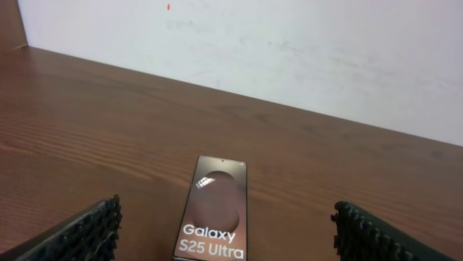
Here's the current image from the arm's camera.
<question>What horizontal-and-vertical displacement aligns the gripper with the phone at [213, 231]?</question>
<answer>Approximately 2.2 centimetres to the left and 14.0 centimetres down.</answer>
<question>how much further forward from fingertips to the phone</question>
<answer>Something like 11.2 centimetres.</answer>
